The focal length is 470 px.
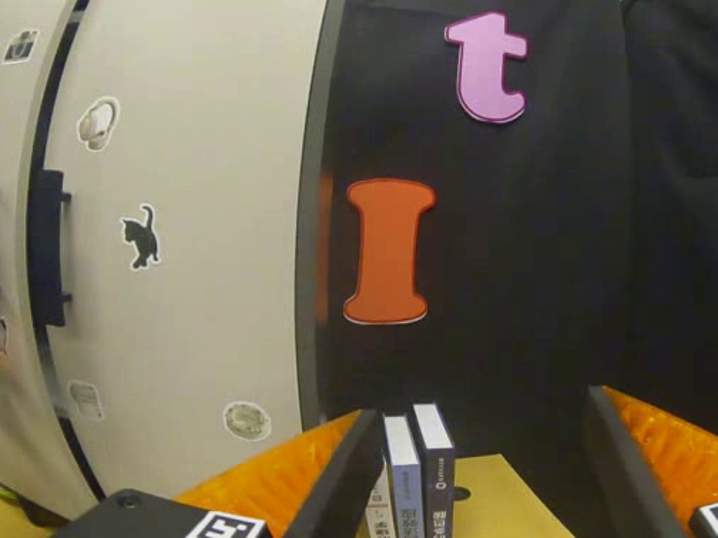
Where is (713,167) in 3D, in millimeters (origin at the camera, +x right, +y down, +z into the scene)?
(731, -227, 707)

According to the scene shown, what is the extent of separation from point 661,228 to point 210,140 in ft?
3.039

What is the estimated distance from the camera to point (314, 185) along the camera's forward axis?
364 millimetres

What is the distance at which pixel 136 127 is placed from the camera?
0.344 meters

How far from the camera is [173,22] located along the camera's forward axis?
332mm

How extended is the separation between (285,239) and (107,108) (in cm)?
21.7

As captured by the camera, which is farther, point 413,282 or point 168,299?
point 413,282

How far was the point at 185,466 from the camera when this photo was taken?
1.280ft

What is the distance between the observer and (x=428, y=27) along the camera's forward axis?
0.832m

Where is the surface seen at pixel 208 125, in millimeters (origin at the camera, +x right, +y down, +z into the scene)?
(-132, -129, 350)

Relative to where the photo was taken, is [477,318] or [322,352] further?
[477,318]

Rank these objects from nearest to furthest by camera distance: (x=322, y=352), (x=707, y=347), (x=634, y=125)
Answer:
(x=322, y=352) → (x=707, y=347) → (x=634, y=125)

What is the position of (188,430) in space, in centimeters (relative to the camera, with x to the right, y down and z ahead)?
(-17.0, 17.5, 38.5)

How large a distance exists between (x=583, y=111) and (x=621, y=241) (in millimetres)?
353

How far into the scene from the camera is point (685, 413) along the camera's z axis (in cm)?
75.3

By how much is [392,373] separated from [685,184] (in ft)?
2.564

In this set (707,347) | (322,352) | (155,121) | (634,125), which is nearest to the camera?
(155,121)

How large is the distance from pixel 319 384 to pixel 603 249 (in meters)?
0.775

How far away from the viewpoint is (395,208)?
84.8cm

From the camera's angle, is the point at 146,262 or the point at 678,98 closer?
the point at 146,262

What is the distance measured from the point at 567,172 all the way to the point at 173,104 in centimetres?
81.6

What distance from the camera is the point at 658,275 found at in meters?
0.839

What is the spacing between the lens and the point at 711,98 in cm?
68.8
